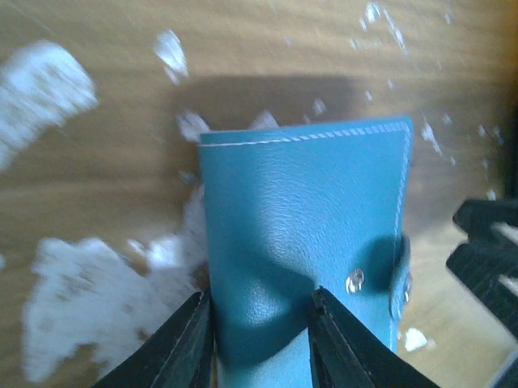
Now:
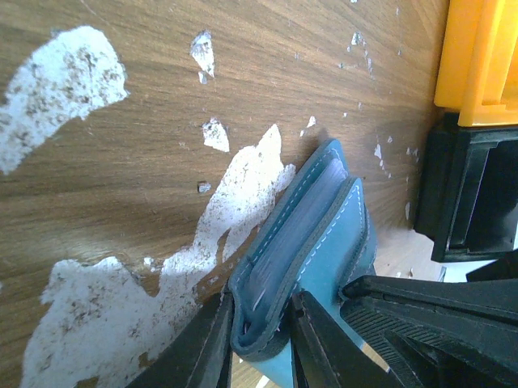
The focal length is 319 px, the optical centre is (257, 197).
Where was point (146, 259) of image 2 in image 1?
[134, 244]
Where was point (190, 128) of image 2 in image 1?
[166, 124]
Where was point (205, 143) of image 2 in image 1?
[183, 134]
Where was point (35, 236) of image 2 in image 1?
[26, 220]
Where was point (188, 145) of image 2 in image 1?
[164, 138]
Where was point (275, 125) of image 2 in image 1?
[268, 112]
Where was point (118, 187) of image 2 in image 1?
[97, 179]
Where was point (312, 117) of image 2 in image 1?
[320, 102]
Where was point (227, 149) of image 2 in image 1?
hidden
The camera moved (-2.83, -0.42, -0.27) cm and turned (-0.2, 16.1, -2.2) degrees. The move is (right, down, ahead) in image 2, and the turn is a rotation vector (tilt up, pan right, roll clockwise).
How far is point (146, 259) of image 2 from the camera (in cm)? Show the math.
In image 1: (134, 244)
Lens distortion: small
Corrected for the turn = (134, 244) rotated by (0.2, -16.1, 2.2) degrees = (13, 243)
Parallax in x = 13 − 146 = -133 px
Pixels from centre = 13 − 257 = -244 px
Depth = (focal length × move right − pixels from centre × move ahead) ÷ parallax = (319 × (-2.83) − (-244) × (-0.27)) ÷ (-133) = (-902.77 − 65.88) ÷ (-133) = -968.65 ÷ (-133) = 7.3 cm
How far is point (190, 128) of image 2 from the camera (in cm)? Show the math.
In image 1: (166, 124)
Lens distortion: small
Corrected for the turn = (166, 124) rotated by (0.2, -16.1, 2.2) degrees = (61, 107)
Parallax in x = 61 − 190 = -129 px
Pixels from centre = 61 − 257 = -196 px
Depth = (focal length × move right − pixels from centre × move ahead) ÷ parallax = (319 × (-2.83) − (-196) × (-0.27)) ÷ (-129) = (-902.77 − 52.92) ÷ (-129) = -955.69 ÷ (-129) = 7.4 cm
